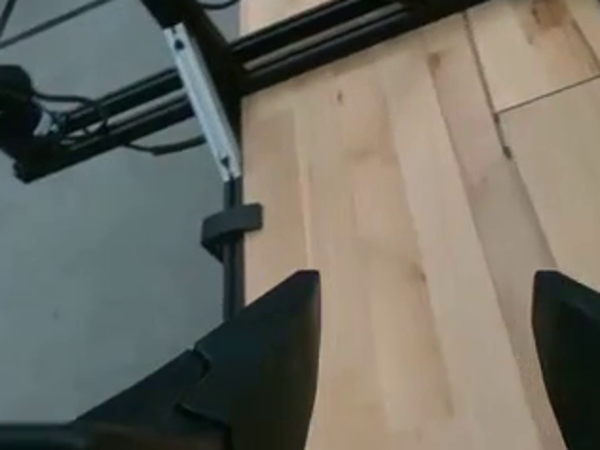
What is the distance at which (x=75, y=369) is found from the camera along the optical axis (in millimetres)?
1769

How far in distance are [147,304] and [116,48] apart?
4.438 ft

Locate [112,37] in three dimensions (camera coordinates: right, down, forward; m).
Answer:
(-0.795, -0.811, 2.731)

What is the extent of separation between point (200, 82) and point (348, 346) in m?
0.293

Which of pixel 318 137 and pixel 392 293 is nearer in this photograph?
pixel 392 293

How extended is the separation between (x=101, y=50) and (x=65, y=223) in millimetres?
925

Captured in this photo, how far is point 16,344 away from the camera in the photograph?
193.2 centimetres

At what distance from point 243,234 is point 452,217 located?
0.188 m

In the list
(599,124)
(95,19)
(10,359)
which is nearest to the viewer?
(599,124)

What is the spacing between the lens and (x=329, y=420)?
1.407ft

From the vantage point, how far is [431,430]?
39.3 cm

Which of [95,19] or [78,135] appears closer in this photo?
[78,135]

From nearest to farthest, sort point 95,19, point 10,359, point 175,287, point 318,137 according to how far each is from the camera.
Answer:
1. point 318,137
2. point 175,287
3. point 10,359
4. point 95,19

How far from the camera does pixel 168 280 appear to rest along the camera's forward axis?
1797 millimetres

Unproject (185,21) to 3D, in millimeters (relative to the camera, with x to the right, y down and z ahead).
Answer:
(-106, -190, 586)

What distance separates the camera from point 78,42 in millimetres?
2827

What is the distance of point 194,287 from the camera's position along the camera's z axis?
1739 millimetres

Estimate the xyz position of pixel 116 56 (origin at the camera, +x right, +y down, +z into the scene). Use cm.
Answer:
(-74.7, -69.9, 262.1)

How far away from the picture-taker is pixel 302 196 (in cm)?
54.9

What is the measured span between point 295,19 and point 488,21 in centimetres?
21.1

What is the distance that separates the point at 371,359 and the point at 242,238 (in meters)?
0.175

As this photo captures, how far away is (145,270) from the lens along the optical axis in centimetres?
186.0

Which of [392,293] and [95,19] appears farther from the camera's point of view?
[95,19]
